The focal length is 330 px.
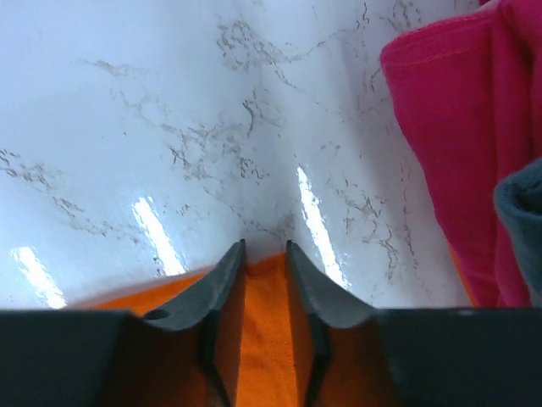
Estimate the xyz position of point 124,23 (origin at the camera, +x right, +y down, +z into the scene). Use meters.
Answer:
(-0.056, -0.070, 0.127)

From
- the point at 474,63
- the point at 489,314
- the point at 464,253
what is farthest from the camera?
the point at 464,253

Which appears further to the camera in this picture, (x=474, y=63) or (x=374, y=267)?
(x=374, y=267)

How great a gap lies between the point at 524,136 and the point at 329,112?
72 mm

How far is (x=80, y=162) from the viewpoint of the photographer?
14.0 centimetres

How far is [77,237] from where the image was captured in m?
0.148

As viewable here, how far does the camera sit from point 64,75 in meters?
0.131

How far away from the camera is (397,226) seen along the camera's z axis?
155 mm

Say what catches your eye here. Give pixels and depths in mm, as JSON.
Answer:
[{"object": "magenta t-shirt", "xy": [449, 127], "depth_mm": 97}]

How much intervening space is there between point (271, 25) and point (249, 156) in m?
0.053

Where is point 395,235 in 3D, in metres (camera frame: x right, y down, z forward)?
(0.060, 0.015, 0.157)

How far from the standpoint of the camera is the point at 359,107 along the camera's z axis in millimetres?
140

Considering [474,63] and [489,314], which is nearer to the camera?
[489,314]

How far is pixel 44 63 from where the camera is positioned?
0.129 m

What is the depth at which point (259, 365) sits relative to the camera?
16.9 cm

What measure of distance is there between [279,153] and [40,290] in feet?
0.421

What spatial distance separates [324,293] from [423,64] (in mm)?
71

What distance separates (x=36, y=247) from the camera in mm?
148
